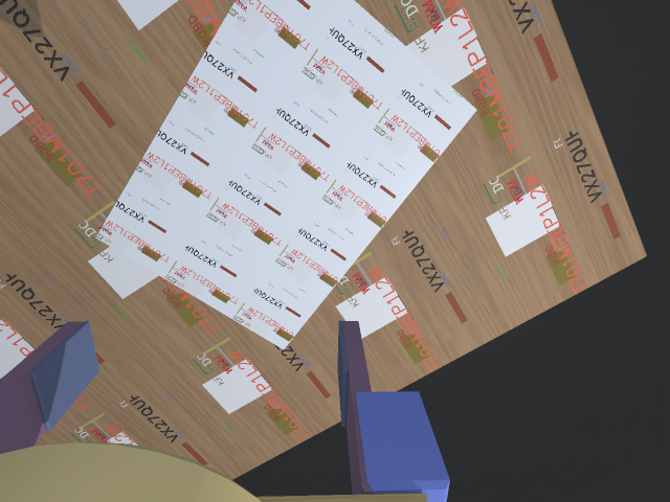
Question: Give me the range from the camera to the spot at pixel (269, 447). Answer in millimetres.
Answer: 457 mm

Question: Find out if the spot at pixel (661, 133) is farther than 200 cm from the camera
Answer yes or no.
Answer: no

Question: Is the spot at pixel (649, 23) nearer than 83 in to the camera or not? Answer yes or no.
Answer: yes

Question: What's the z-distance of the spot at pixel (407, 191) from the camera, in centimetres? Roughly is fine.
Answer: 37 cm

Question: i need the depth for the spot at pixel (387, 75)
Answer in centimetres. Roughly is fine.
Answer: 33 cm

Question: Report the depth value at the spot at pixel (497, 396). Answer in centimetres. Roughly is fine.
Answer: 137 cm

